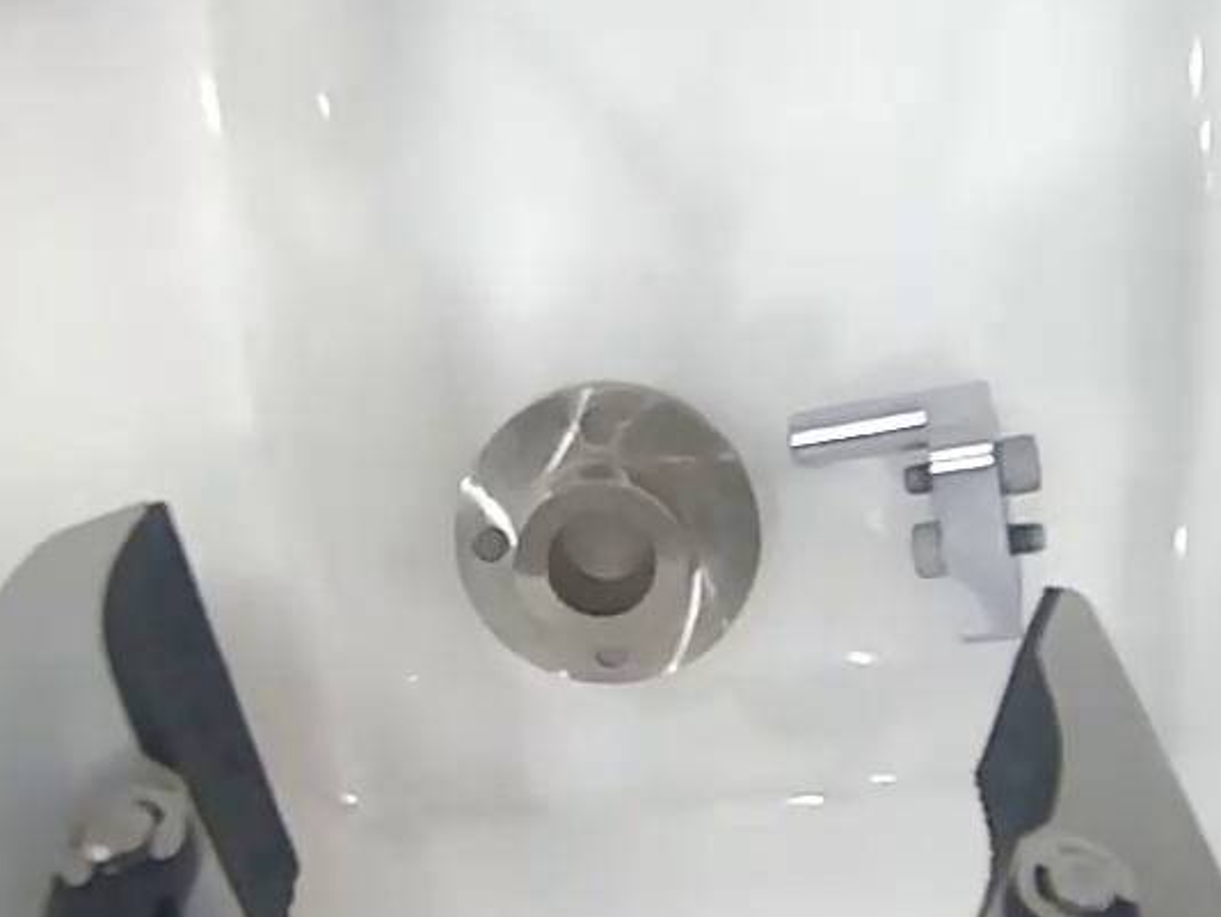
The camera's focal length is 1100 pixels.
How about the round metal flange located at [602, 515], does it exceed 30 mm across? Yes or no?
Yes.
